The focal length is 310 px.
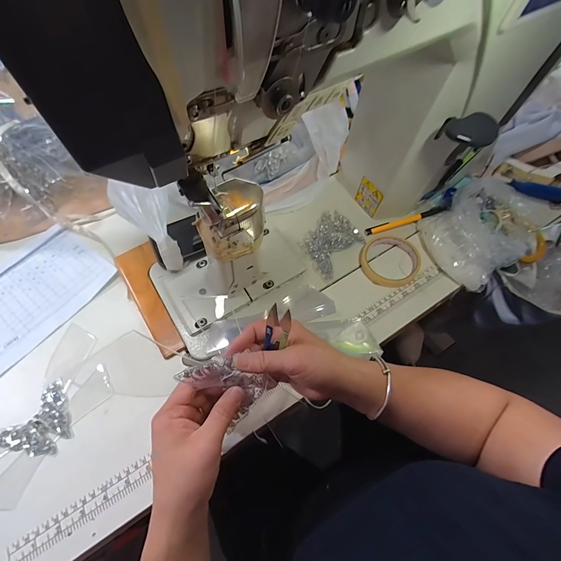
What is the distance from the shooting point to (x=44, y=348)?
0.44 metres

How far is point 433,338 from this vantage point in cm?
103.3

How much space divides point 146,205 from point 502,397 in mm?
488

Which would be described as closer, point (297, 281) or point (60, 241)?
point (297, 281)

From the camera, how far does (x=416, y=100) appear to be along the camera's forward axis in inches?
14.45

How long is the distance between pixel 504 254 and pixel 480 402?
0.742ft

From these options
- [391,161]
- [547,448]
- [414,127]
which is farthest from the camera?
[391,161]

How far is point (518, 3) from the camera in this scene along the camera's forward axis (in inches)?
9.61

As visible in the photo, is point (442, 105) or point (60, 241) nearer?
point (442, 105)

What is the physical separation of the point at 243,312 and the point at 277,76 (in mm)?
326

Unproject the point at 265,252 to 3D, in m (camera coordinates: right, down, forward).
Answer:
(-0.025, -0.045, 0.496)

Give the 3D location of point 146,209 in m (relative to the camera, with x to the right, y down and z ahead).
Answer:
(-0.184, -0.097, 0.419)

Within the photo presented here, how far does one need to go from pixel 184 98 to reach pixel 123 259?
1.240 feet

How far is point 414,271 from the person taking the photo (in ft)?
1.58

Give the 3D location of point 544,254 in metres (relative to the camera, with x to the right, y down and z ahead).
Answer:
(0.436, -0.042, 0.505)

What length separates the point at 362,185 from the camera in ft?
1.68

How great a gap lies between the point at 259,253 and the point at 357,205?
0.672 feet

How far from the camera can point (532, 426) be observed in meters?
0.28

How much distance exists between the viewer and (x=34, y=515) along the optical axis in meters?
0.34

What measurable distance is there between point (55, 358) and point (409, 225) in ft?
1.92

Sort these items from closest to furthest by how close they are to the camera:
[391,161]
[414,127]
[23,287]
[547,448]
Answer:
[547,448] < [414,127] < [391,161] < [23,287]

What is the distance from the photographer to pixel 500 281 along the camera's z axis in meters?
0.50

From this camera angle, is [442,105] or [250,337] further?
[442,105]
